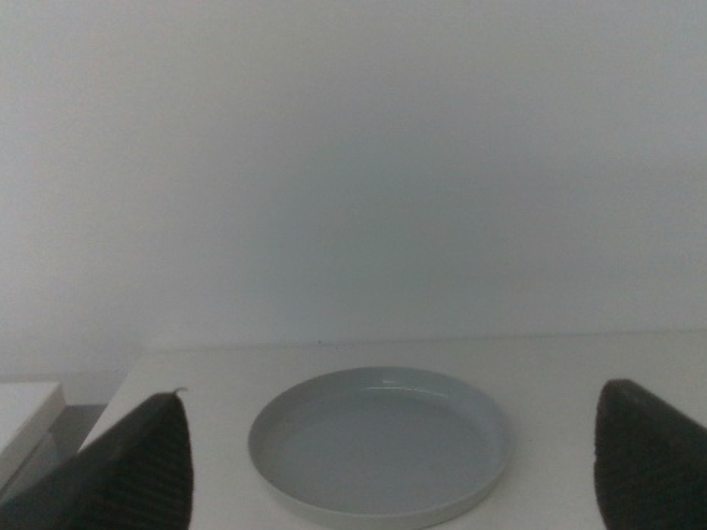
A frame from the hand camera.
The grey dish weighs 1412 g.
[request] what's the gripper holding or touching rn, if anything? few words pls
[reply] Nothing, it's empty
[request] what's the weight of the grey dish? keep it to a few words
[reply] 1412 g
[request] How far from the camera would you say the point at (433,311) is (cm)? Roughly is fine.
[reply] 65
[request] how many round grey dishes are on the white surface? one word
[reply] One
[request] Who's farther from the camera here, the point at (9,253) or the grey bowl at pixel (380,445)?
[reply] point at (9,253)
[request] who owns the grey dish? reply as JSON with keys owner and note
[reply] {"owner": null, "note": "can't tell from the photo"}
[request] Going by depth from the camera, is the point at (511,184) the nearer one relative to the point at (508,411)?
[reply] no
